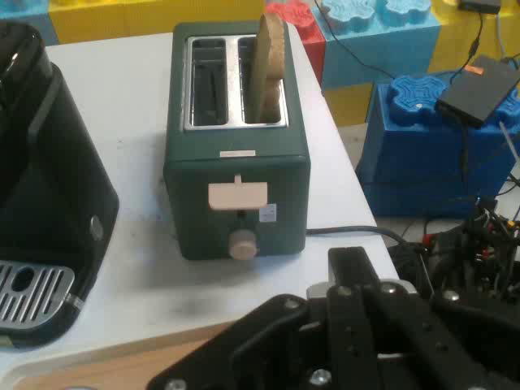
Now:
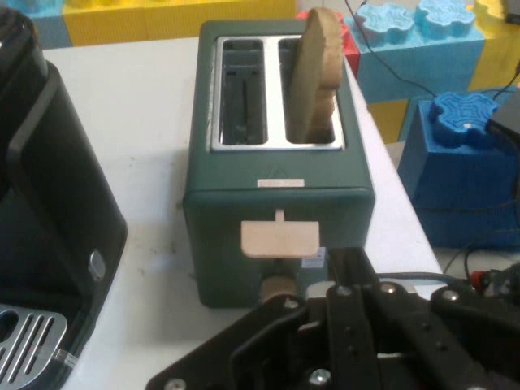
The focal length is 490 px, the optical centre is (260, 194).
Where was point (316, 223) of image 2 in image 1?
[265, 183]
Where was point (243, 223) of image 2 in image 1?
[210, 185]
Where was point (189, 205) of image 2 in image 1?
[168, 173]
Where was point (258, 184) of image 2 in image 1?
[220, 155]
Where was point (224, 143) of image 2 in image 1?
[194, 124]
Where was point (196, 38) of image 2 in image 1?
[171, 35]
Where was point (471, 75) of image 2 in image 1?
[429, 58]
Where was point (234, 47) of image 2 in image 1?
[202, 45]
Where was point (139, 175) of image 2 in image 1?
[126, 155]
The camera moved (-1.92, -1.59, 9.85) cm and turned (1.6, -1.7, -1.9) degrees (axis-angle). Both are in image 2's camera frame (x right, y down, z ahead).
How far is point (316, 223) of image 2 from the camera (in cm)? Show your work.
Same point in image 1: (265, 183)
Lens distortion: small
Corrected for the turn = (265, 183) rotated by (-1.6, 1.7, 1.9) degrees = (280, 197)
Parallax in x = 280 - 316 = -36 px
Pixels from centre = 280 - 260 = 20 px
Depth = (focal length · move right - pixels from centre · move ahead) / parallax = (490 · (-1.92) - 20 · 9.85) / (-36) = (-940.8 - 197) / (-36) = -1137.8 / (-36) = 31.6 cm
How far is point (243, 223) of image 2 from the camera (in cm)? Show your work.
Same point in image 1: (210, 185)
Lens distortion: small
Corrected for the turn = (210, 185) rotated by (-1.6, 1.7, 1.9) degrees = (225, 197)
Parallax in y = 197 - 223 = -26 px
Pixels from centre = 197 - 194 = 3 px
Depth = (focal length · move down - pixels from centre · move ahead) / parallax = (490 · (-1.59) - 3 · 9.85) / (-26) = (-779.1 - 29.55) / (-26) = -808.65 / (-26) = 31.1 cm
